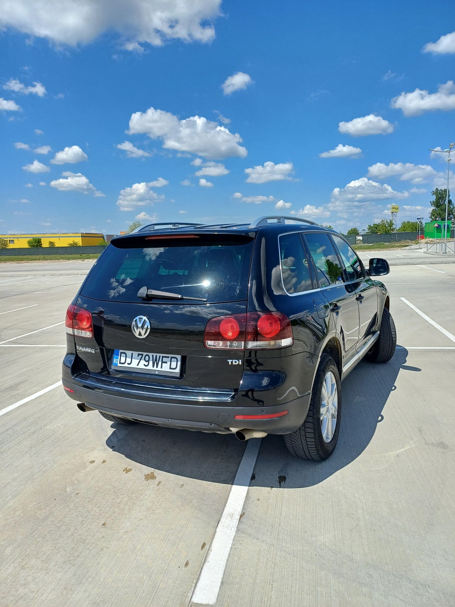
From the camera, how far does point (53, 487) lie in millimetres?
2998

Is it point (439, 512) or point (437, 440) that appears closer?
point (439, 512)

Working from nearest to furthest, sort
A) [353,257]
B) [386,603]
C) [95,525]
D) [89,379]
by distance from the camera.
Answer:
1. [386,603]
2. [95,525]
3. [89,379]
4. [353,257]

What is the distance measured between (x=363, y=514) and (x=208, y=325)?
1443 millimetres

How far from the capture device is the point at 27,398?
15.6 ft

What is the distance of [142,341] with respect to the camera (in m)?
2.85

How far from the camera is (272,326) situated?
8.61 feet

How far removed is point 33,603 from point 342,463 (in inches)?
82.2

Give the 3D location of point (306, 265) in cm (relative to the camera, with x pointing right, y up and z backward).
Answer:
(61, 29, -339)

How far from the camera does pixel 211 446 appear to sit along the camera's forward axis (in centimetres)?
347

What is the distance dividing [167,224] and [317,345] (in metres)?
1.72

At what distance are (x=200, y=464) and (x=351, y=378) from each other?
2.55 meters

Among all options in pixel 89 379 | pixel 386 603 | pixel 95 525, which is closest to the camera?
pixel 386 603

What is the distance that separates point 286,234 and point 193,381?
1.30 meters

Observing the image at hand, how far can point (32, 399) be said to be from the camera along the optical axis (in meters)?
4.74

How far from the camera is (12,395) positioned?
4.89 meters

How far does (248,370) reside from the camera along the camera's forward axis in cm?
263

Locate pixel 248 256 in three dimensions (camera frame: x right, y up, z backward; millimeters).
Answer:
(133, 302, -2812)

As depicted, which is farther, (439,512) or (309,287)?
(309,287)

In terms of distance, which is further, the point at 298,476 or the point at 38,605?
the point at 298,476

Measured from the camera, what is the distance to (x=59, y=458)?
11.1ft

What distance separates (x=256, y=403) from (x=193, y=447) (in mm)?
1107

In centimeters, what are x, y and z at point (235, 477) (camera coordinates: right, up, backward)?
(5, -119, -301)
